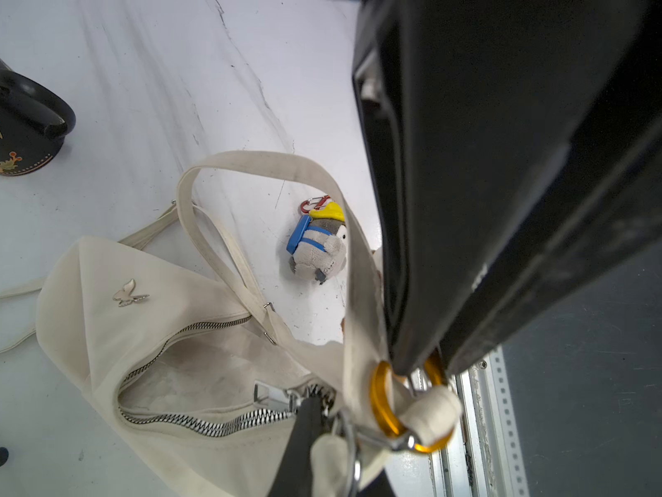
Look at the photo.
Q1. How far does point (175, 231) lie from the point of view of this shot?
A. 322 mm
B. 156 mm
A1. A

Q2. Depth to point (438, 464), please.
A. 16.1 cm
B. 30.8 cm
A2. B

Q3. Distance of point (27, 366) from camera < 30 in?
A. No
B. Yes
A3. B

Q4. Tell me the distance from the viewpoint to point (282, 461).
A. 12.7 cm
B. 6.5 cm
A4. B

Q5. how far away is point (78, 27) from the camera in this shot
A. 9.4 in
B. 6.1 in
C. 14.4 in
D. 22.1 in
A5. C

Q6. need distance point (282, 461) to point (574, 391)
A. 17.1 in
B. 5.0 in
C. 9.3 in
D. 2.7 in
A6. A

